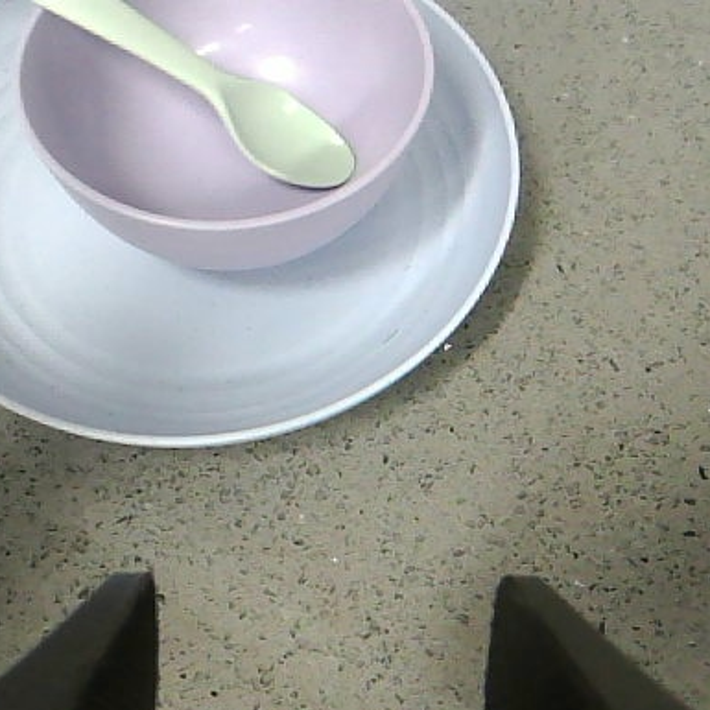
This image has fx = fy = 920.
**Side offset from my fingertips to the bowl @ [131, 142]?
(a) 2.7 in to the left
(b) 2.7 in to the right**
a

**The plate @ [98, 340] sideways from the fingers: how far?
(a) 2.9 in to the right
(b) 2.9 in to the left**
b

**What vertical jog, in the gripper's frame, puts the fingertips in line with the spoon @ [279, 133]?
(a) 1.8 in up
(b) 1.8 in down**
a

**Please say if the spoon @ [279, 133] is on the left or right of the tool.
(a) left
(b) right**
a

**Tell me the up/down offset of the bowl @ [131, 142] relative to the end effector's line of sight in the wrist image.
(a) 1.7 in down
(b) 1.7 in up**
b

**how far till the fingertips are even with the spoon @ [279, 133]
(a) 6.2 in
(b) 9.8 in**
b

